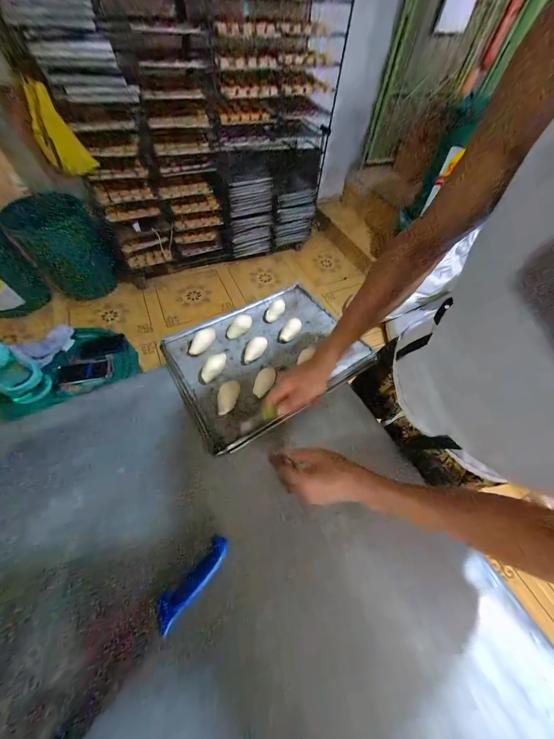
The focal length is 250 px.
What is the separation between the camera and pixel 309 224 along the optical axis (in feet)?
6.749

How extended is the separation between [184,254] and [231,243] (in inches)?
13.97

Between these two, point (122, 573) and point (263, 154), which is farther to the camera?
point (263, 154)

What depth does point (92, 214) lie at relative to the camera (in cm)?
135.0

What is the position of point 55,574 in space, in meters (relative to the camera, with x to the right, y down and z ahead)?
(-0.375, 0.347, 0.417)

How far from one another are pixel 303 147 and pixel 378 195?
85.9 centimetres

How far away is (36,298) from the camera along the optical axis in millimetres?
1595

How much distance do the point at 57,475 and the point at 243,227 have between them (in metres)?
1.789

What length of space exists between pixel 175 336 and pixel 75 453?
328 mm

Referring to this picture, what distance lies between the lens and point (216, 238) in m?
1.755

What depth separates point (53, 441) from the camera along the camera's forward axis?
0.487 meters

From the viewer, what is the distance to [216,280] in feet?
6.071

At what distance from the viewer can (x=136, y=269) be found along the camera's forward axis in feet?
5.702

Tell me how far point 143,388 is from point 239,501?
347 millimetres

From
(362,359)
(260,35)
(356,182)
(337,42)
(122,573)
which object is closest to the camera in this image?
(122,573)

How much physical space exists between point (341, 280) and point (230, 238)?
931 mm

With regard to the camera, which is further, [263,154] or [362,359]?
[263,154]

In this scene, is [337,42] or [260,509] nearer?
[260,509]

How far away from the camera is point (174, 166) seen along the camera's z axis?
133.4 centimetres

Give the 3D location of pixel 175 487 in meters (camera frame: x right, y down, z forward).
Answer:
(-0.229, 0.264, 0.553)

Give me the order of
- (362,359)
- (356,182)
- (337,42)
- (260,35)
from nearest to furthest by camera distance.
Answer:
(362,359) → (260,35) → (337,42) → (356,182)

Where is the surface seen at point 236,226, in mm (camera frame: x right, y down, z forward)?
(-281, -1000, 1718)

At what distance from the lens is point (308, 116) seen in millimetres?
1633
